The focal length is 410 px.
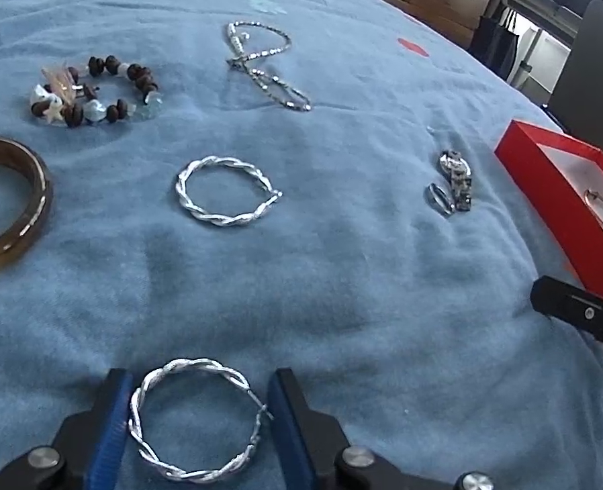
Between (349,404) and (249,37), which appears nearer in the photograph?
(349,404)

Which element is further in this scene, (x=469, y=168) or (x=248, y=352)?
(x=469, y=168)

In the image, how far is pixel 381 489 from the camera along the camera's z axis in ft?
0.226

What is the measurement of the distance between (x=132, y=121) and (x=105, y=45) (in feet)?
0.300

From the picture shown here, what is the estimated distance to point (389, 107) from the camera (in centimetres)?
27.9

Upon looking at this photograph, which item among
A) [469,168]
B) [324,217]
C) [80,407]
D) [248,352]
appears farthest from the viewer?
[469,168]

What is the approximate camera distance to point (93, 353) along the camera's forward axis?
10.4cm

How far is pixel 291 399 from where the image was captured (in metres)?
0.100

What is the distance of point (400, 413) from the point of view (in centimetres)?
12.8

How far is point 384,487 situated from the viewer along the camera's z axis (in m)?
0.070

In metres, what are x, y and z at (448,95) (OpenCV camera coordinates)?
(0.150, -0.144, 0.370)

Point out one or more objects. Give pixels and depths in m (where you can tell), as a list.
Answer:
- silver chain [239, 60]
- twisted silver hoop [196, 419]
- beaded bracelet [88, 93]
- blue bedspread [140, 290]: 0.123 m

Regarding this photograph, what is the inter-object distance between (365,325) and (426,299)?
1.37 inches

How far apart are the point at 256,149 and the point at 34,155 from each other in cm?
9.9

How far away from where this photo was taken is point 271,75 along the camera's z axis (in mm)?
249

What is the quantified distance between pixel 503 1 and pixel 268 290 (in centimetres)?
179.3

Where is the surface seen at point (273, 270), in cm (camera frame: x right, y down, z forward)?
(-1.0, 0.9, 14.7)

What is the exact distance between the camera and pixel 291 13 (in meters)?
0.402
